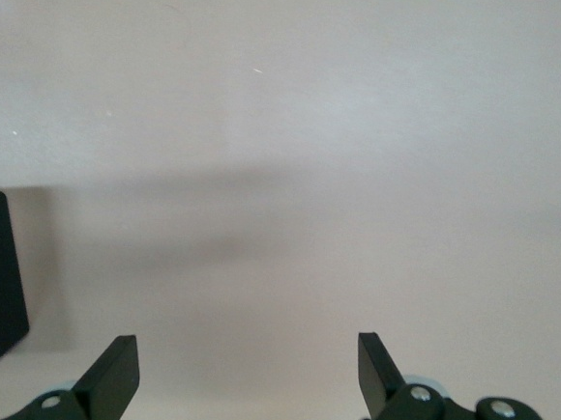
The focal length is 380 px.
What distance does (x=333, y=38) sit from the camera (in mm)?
463

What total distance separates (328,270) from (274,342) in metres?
0.133

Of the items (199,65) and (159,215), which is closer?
(199,65)

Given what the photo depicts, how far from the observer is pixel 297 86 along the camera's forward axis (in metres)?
0.475

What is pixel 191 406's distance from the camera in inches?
22.41

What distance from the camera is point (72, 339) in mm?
558

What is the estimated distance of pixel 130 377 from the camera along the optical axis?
0.141 meters

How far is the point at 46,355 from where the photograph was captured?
56.6 centimetres

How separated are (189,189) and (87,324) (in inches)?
10.33

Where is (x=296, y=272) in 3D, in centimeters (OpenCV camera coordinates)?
(2.2, 8.7, 52.1)

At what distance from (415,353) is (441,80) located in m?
0.373

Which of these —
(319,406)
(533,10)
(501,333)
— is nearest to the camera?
(533,10)

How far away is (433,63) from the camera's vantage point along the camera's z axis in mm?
463

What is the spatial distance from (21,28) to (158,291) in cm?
39.7

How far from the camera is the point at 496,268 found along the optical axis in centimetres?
50.7

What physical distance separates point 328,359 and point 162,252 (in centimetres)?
28.3

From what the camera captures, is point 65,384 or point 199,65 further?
point 65,384

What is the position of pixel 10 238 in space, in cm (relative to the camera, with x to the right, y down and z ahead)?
(-38.4, 4.1, 52.0)

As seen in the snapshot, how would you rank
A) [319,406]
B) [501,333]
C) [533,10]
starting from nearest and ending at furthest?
[533,10] < [501,333] < [319,406]

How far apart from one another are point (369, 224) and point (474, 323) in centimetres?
20.5

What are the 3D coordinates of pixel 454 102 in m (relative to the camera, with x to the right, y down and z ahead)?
(0.218, -0.135, 0.470)

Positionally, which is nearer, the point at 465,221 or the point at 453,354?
the point at 465,221

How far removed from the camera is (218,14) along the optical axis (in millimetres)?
464
